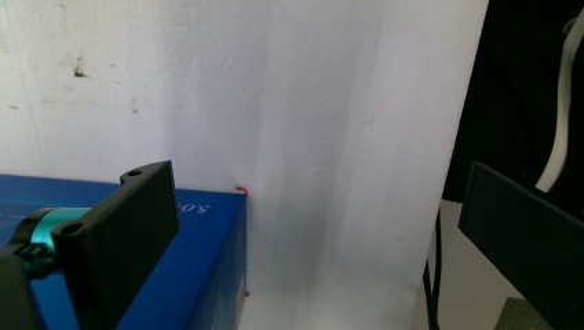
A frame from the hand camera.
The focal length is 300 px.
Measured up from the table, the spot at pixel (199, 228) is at 53 millimeters.
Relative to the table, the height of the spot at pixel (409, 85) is 0 millimeters.
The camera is 204 millimeters above the table.
